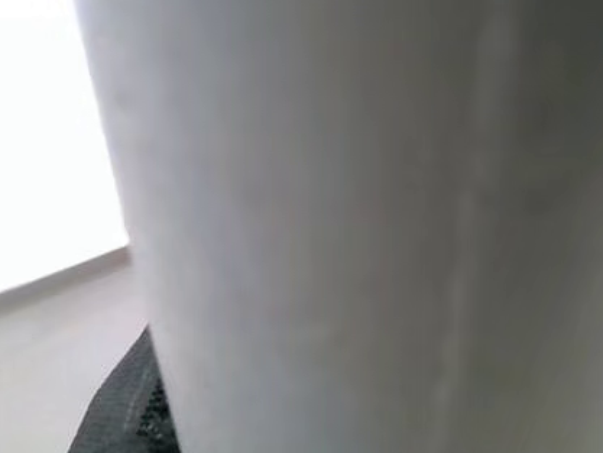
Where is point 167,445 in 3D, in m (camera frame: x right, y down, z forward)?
(-0.014, 0.023, 0.065)

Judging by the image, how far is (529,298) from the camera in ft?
0.162

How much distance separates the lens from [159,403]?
0.068 meters

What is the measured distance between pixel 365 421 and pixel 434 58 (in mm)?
35

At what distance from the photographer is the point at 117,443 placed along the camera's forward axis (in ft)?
0.210

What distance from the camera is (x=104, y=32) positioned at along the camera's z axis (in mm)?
50

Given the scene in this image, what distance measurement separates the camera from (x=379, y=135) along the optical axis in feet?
0.146

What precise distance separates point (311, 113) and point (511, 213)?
0.056ft

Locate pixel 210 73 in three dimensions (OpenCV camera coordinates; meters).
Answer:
(-0.007, -0.012, 0.046)

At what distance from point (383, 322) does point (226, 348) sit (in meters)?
0.016

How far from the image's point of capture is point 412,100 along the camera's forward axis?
1.70 inches

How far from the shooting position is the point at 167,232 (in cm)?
5.7

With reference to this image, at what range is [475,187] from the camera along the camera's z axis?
4.5 cm

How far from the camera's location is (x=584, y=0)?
0.130 feet

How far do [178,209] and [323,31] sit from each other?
22 millimetres

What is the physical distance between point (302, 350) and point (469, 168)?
0.074ft

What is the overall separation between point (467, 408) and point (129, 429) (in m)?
0.035

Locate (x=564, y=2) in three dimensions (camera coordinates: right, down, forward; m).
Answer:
(0.018, -0.015, 0.040)
